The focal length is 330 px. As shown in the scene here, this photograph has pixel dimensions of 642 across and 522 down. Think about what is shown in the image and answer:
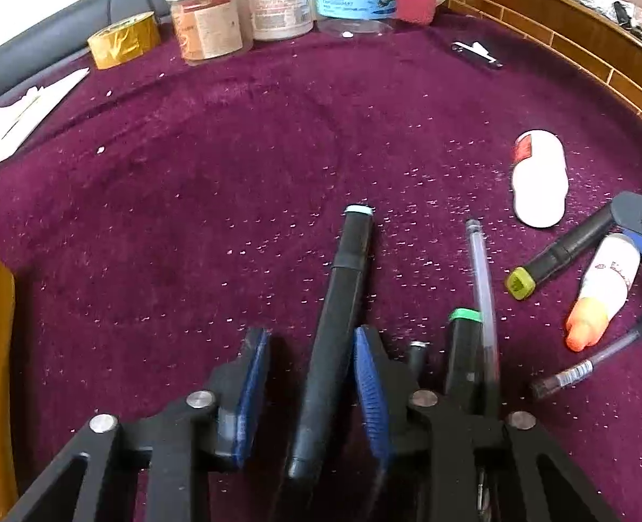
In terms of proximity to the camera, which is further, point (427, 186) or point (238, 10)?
point (238, 10)

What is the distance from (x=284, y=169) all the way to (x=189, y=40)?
21.8 centimetres

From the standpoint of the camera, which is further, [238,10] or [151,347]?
[238,10]

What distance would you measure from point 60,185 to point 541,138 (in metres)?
0.331

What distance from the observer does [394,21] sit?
0.315 meters

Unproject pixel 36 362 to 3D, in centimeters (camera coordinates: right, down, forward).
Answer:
(-14.5, 5.4, 11.9)

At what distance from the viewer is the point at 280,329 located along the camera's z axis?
13.3 cm

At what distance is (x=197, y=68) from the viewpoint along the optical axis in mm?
281

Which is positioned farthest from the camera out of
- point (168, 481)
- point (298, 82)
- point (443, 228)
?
point (298, 82)

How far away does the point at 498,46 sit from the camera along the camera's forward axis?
280 mm

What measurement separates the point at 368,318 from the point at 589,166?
0.226 metres

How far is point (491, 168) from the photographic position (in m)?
0.187

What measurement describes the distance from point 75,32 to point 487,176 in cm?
145.4

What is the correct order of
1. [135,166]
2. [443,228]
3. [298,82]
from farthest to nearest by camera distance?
[298,82]
[135,166]
[443,228]

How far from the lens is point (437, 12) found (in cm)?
35.1

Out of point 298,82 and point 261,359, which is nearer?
point 261,359

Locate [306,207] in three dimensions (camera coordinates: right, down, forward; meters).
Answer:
(-0.007, -0.027, 0.170)

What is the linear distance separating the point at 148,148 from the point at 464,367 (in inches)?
9.15

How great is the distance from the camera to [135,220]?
6.66 inches

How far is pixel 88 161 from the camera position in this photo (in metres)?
0.206

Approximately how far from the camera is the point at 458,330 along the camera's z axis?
11.6 centimetres

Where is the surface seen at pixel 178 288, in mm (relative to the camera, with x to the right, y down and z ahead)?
(-66, 13, 145)

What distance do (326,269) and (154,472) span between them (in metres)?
0.111
